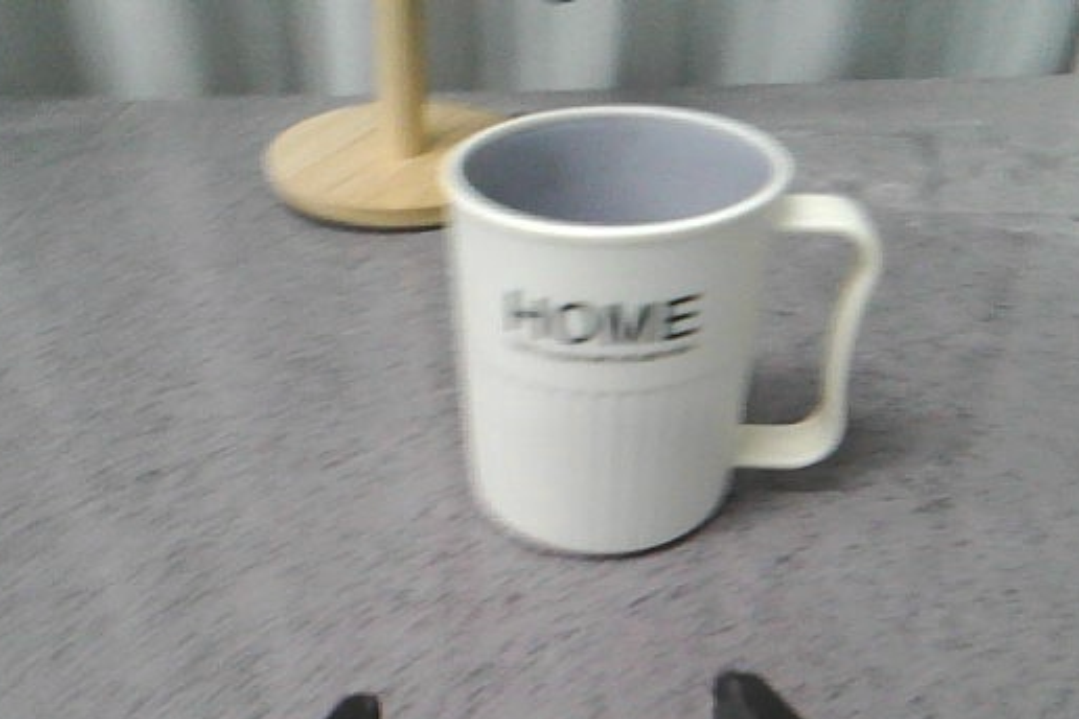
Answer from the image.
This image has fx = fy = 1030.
how wide the cup is?
1) 0.107 m
2) 0.490 m
3) 0.050 m
4) 0.229 m
1)
